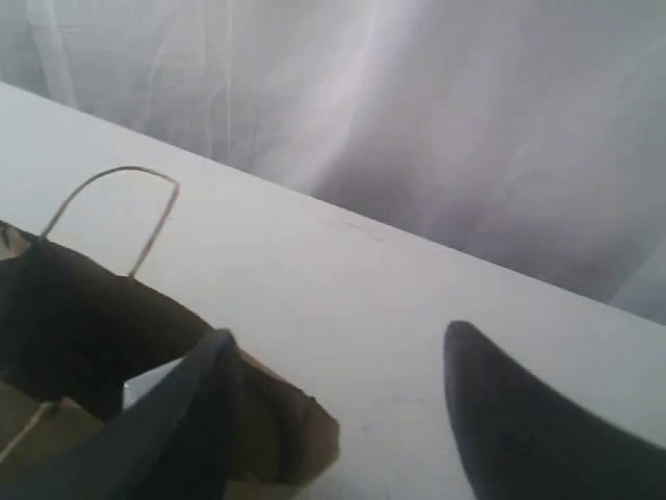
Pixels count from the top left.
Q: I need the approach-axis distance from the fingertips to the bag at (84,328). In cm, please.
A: Something like 20.7 cm.
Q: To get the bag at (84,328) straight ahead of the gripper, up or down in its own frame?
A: You'd move down.
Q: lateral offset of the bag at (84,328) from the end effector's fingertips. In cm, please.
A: My estimate is 16.7 cm left.
